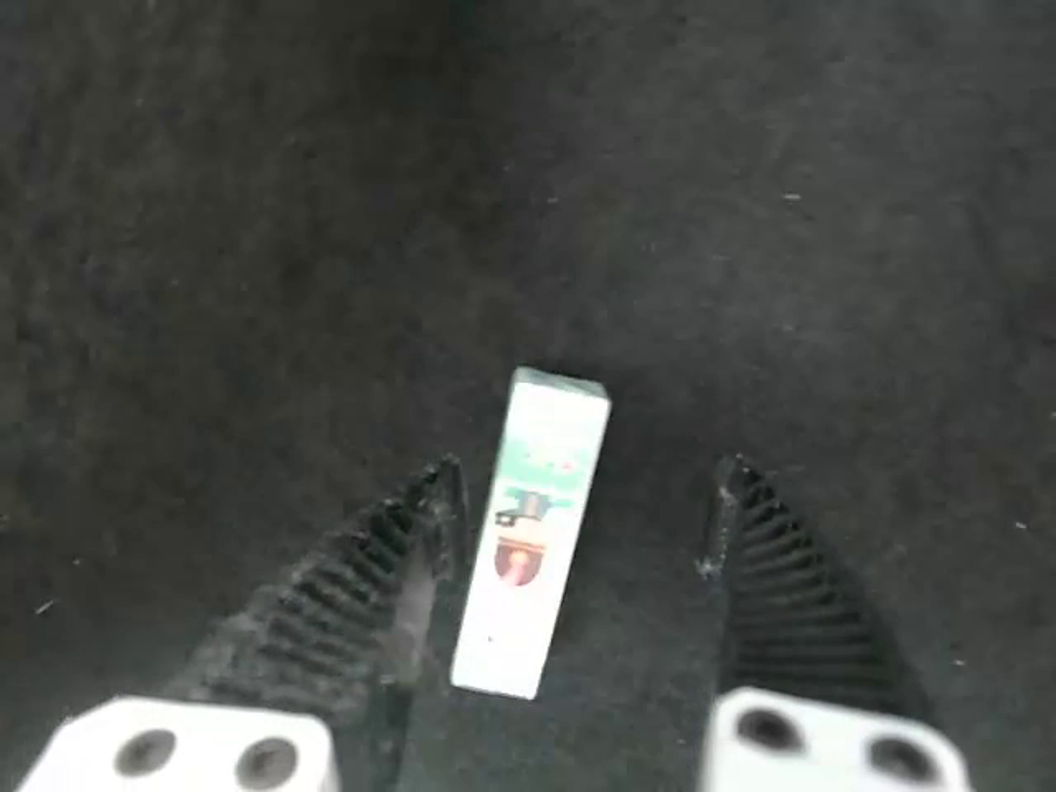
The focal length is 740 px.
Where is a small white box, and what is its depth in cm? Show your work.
Location: (532, 528)
Edge pixels: (496, 694), (564, 378)
Span in the image = √((564 − 496)² + (694 − 378)²) = 323 px
Real span ≈ 6.7 cm
Distance = focal length × real span / span in the image = 740 × 6.7 / 323 = 15.3 cm
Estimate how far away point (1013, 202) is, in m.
0.14
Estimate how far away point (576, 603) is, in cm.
15.3
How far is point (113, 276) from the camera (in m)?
0.14
